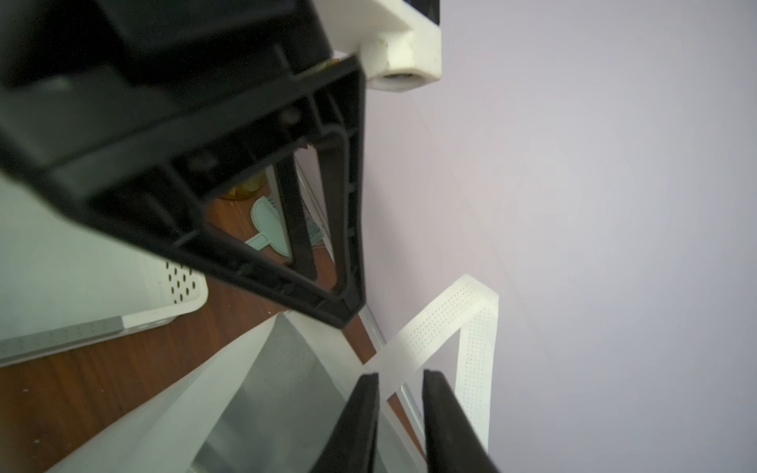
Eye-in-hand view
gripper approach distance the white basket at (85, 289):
16.2 centimeters.
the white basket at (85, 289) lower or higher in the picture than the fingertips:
Higher.
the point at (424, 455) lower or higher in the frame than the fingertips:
Lower.
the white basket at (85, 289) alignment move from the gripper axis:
32.4 centimeters left and 8.3 centimeters down.
